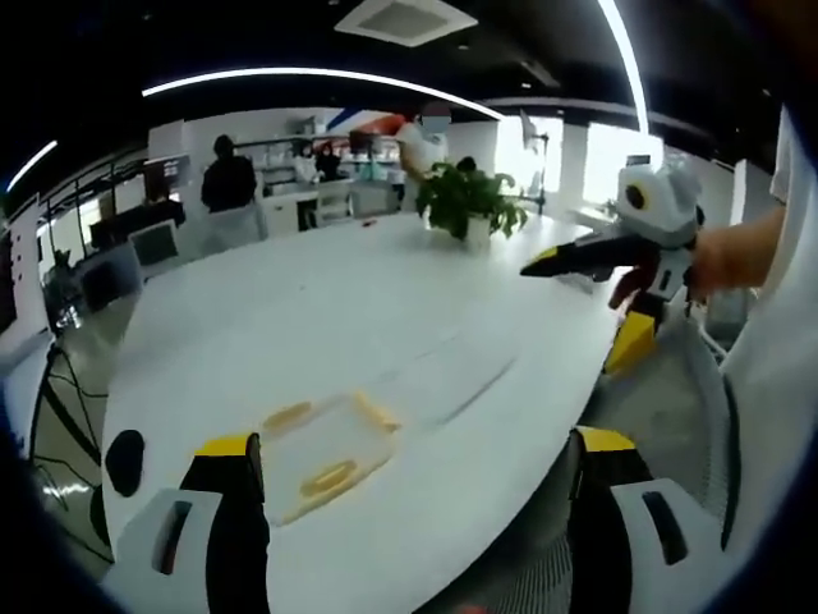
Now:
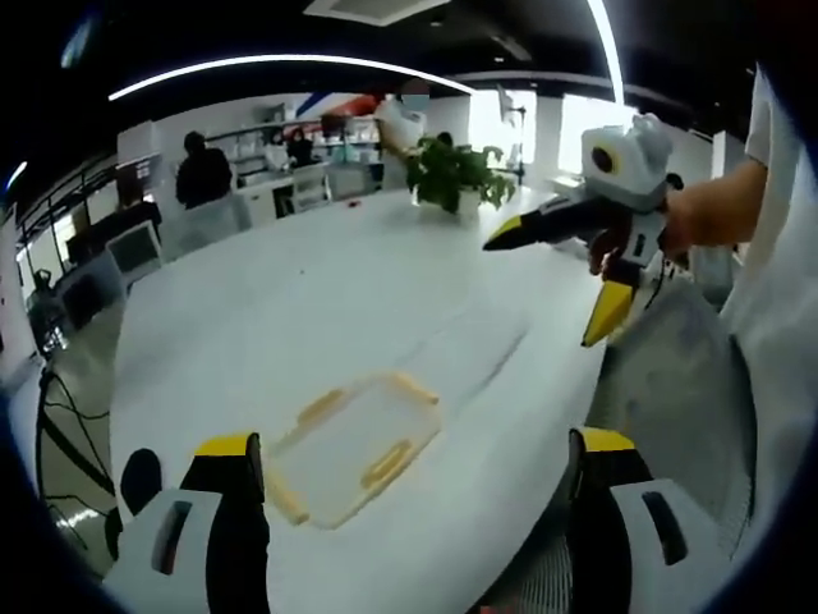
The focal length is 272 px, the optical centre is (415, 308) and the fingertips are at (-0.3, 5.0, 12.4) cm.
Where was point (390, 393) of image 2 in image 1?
[352, 415]
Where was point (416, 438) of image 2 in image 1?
[364, 461]
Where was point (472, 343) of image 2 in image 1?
[451, 372]
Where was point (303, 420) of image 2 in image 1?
[269, 426]
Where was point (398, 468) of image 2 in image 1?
[344, 485]
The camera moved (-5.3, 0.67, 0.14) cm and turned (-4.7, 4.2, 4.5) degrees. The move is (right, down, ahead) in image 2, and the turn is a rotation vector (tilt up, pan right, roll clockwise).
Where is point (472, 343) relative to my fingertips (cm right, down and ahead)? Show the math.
In image 1: (451, 372)
Lens distortion: small
With the camera's turn undone = (451, 372) rotated by (4.7, -4.2, -4.5) degrees = (434, 346)
Shift in x = 434 − 472 = -38 px
Pixels from centre = 434 − 415 = 19 px
Depth = (focal length × move right − pixels from centre × move ahead) ÷ shift = (272 × (-5.3) − 19 × 0.14) ÷ (-38) = (-1441.6 − 2.66) ÷ (-38) = -1444.26 ÷ (-38) = 38.0 cm
Right of the camera = (x − centre x) × depth ÷ focal length = (472 − 415) × 38.0 ÷ 272 = 8.0 cm
Down from the camera = (y − centre y) × depth ÷ focal length = (343 − 308) × 38.0 ÷ 272 = 4.9 cm
From the fingertips = (right, down, depth) − fingertips = (8.0, 4.9, 38.0) − (-0.3, 5.0, 12.4) = (8.3, -0.1, 25.6) cm
Between the fingers? no
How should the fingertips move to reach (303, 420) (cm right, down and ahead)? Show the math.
In image 1: (269, 426)
Lens distortion: too large to triangulate
Depth by eye ≈ 24.6 cm
Right of the camera ≈ -11.6 cm
Down from the camera ≈ 11.5 cm
From the fingertips = (right, down, depth) − fingertips = (-11.6, 11.5, 24.6) − (-0.3, 5.0, 12.4) = (-11.3, 6.5, 12.2) cm
Between the fingers? no
